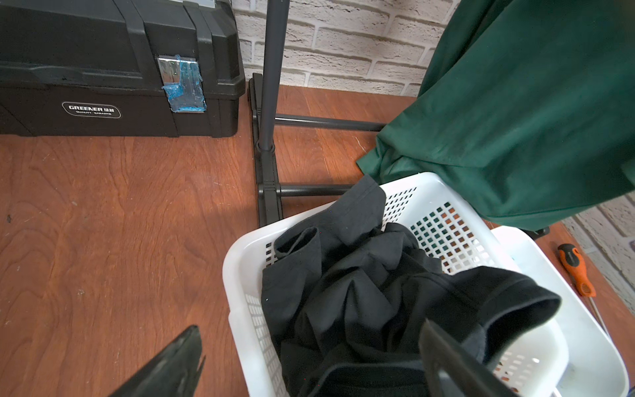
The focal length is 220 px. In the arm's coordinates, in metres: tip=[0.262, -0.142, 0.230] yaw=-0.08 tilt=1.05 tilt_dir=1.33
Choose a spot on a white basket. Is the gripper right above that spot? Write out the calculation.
White basket: pixel (424, 205)
Where the gripper would land: (271, 344)
Gap right in the image: about 0.234 m
Gap up in the image: about 0.186 m
Image right, in the arm's axes = (cos(yaw), sin(yaw)) = (cos(-0.08), sin(-0.08)) = (0.997, -0.080)
Image up, in the arm's axes = (-sin(yaw), cos(yaw)) = (0.080, 0.997)
Move = gap right * image right + gap up * image up = 0.234 * (0.997, -0.080) + 0.186 * (0.080, 0.997) = (0.248, 0.167) m
New position = tip + move = (0.262, -0.142) + (0.248, 0.167) = (0.510, 0.025) m
Distance to move = sqrt(0.248^2 + 0.167^2) = 0.299 m
Lined up (within 0.02 m)? 0.299 >= 0.02, so no
